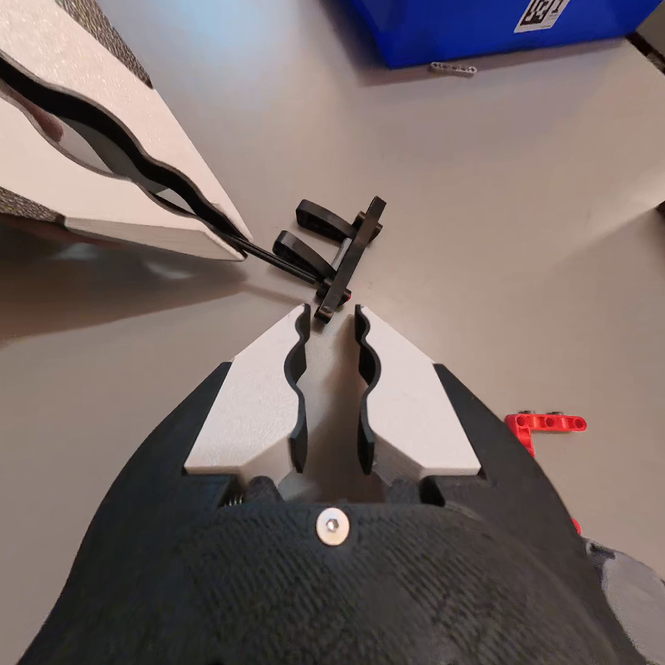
The camera is separated from the blue bin seen at (496, 28) by 0.226 m.
Of the small grey beam seen at (453, 68) and the spot at (585, 538), the one farther from the camera is the small grey beam seen at (453, 68).
The assembly seen at (349, 259) has a depth from the camera of 0.155 m.
In camera coordinates, the spot at (395, 63) has a depth of 0.224 m.
The image puts the axle seen at (284, 264) at a depth of 0.143 m.
